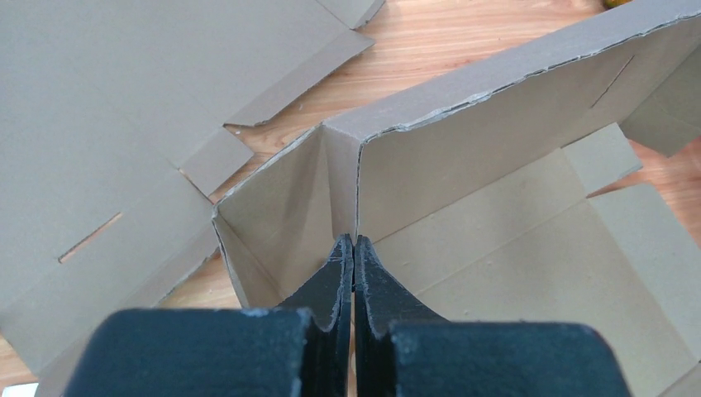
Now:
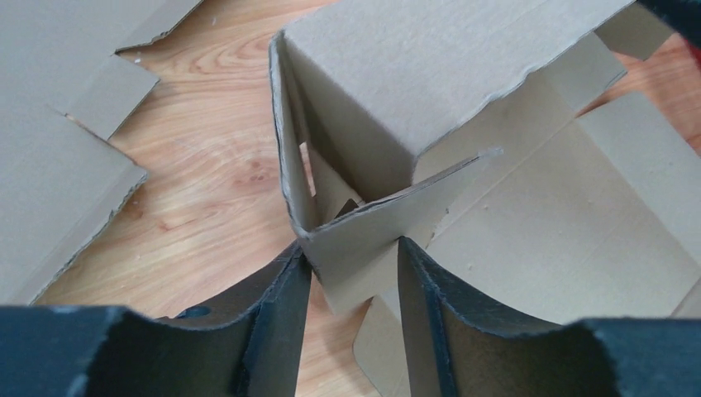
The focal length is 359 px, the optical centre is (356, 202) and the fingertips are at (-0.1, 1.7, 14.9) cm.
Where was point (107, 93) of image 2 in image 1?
[213, 157]
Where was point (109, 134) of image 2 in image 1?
[210, 191]
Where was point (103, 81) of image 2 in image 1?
[210, 146]
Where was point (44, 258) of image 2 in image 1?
[143, 280]
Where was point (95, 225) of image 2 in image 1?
[191, 264]
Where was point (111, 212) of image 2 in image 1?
[205, 259]
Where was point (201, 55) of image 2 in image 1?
[286, 133]
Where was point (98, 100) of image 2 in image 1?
[205, 161]
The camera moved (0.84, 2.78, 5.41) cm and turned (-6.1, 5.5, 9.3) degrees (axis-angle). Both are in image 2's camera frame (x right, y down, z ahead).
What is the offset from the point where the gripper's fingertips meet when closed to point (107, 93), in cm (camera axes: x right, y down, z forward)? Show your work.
Match in image 1: (213, 157)
Lens distortion: small
Without the rotation = (213, 157) rotated by (6.1, -5.5, -9.3) degrees = (160, 143)
Disparity in x = 160 − 107 = 53 px
Pixels from centre = 160 − 356 = -196 px
Depth = (focal length × move right − pixels from centre × move ahead) ÷ disparity = (359 × 0.84 − (-196) × 5.41) ÷ 53 = (301.56 − (-1060.36)) ÷ 53 = 1361.92 ÷ 53 = 25.7 cm
Right of the camera ≈ -18.1 cm
Down from the camera ≈ -7.9 cm
Offset = (right, down, depth) − fingertips = (-18.1, -7.9, 25.7) − (-0.1, 1.7, 14.9) = (-18.0, -9.6, 10.8) cm
If I closed now, would that point be between the fingertips? no
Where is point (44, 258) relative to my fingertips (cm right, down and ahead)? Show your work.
Match in image 1: (143, 280)
Lens distortion: small
Without the rotation = (143, 280) rotated by (6.1, -5.5, -9.3) degrees = (113, 282)
Disparity in x = 113 − 44 = 69 px
Pixels from centre = 113 − 356 = -243 px
Depth = (focal length × move right − pixels from centre × move ahead) ÷ disparity = (359 × 0.84 − (-243) × 5.41) ÷ 69 = (301.56 − (-1314.63)) ÷ 69 = 1616.19 ÷ 69 = 23.4 cm
Right of the camera ≈ -20.7 cm
Down from the camera ≈ 3.7 cm
Offset = (right, down, depth) − fingertips = (-20.7, 3.7, 23.4) − (-0.1, 1.7, 14.9) = (-20.6, 2.0, 8.5) cm
If I closed now, would that point be between the fingertips? no
